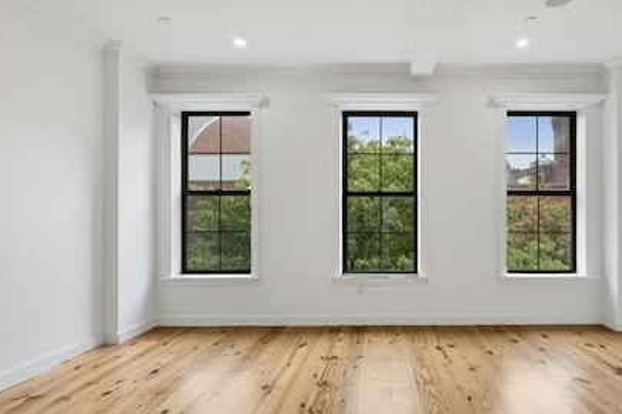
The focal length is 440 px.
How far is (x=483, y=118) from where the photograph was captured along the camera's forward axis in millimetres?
4163

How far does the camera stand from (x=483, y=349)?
3315 mm

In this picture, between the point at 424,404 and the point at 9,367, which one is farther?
the point at 9,367

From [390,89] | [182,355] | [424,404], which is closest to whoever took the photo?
[424,404]

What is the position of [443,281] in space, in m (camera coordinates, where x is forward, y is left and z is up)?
(4.16, -1.34, -0.75)

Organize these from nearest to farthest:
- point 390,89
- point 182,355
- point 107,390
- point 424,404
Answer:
point 424,404 → point 107,390 → point 182,355 → point 390,89

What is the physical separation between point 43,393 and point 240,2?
278 centimetres

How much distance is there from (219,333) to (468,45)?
343 centimetres

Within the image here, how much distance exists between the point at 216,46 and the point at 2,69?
59.5 inches

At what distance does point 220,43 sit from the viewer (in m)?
3.90

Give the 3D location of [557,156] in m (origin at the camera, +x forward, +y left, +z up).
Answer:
(4.22, -2.59, 0.53)

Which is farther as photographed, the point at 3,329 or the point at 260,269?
the point at 260,269

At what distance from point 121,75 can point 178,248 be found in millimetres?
1694

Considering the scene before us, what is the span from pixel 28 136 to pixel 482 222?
3.70 m

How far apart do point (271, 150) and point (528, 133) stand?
266 centimetres

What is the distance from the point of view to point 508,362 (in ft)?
9.68

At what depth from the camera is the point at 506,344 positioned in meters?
3.41

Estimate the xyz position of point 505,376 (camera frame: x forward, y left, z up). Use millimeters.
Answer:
(2689, -1289, -1127)

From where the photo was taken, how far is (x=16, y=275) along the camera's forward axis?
3128 mm

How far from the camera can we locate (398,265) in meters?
4.43

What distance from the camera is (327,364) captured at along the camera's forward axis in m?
3.14

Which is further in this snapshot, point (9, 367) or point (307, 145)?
point (307, 145)

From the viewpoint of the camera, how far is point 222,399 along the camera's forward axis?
103 inches
